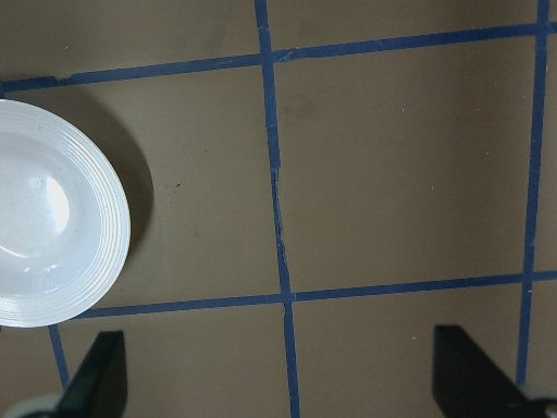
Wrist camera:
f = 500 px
1. Determine whether the white round plate at (x=7, y=210) is positioned to the right of the gripper in the frame.
(A) No
(B) Yes
A
2. What is the projected distance from the fingertips to the white round plate at (x=7, y=210) along the approach direction?
(A) 6.6 inches
(B) 12.8 inches
B
